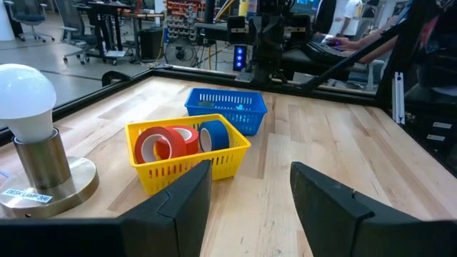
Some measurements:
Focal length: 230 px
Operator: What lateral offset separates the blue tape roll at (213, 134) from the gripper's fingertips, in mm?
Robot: Something like 36 mm left.
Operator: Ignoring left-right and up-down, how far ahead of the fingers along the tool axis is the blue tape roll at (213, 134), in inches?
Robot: About 8.5 in.
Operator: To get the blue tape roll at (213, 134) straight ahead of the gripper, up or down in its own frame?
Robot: Go down.
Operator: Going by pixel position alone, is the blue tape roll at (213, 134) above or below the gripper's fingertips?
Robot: In the 2D image, the blue tape roll at (213, 134) is above the gripper's fingertips.
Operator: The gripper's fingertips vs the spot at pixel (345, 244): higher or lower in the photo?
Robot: The gripper's fingertips are higher in the photo.
